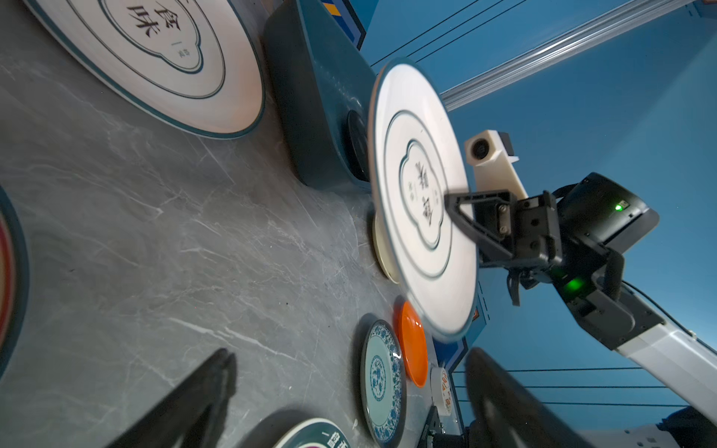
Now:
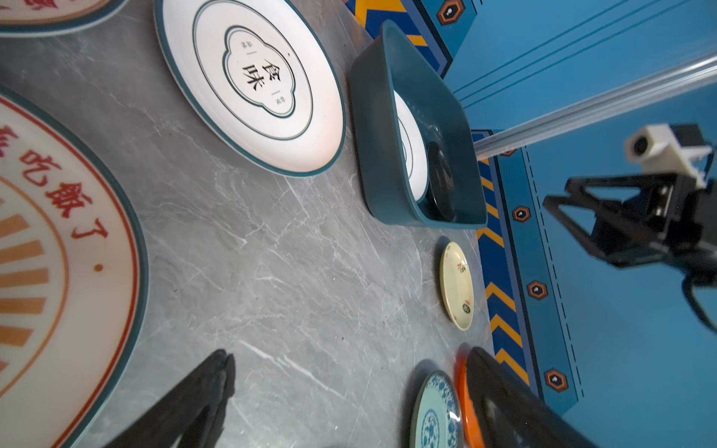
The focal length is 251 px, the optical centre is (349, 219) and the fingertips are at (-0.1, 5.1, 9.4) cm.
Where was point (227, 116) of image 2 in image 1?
[114, 62]
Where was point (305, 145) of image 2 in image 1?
[221, 106]
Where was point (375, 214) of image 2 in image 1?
[306, 182]
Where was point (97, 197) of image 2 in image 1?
out of view
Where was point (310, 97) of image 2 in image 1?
[221, 54]
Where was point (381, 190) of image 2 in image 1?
[311, 157]
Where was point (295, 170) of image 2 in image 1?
[212, 130]
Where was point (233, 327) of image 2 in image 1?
[159, 305]
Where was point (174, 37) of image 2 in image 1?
out of view
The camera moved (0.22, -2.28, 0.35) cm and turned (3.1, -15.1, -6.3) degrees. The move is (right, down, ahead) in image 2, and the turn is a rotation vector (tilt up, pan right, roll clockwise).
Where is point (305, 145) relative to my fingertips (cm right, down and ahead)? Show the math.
In image 1: (221, 106)
Lens distortion: small, but non-square pixels can throw off triangulation
Estimated depth ≈ 25.6 cm
Right of the camera ≈ -4.5 cm
Down from the camera ≈ -7.0 cm
From the fingertips = (right, down, depth) - fingertips = (-4.5, -7.0, 25.6) - (-0.1, 5.1, 9.4) = (-4.4, -12.1, 16.2) cm
If I closed now, would that point be between the fingertips? no
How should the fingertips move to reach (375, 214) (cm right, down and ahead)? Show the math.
In image 1: (306, 182)
Lens distortion: small, but non-square pixels can throw off triangulation
Estimated depth ≈ 31.8 cm
Right of the camera = (x - centre x) × depth / focal length = (375 - 349) × 31.8 / 251 = 3.3 cm
Down from the camera = (y - centre y) × depth / focal length = (214 - 219) × 31.8 / 251 = -0.6 cm
From the fingertips = (right, down, depth) - fingertips = (3.3, -0.6, 31.8) - (-0.1, 5.1, 9.4) = (3.4, -5.7, 22.4) cm
If I closed now, would that point be between the fingertips? no
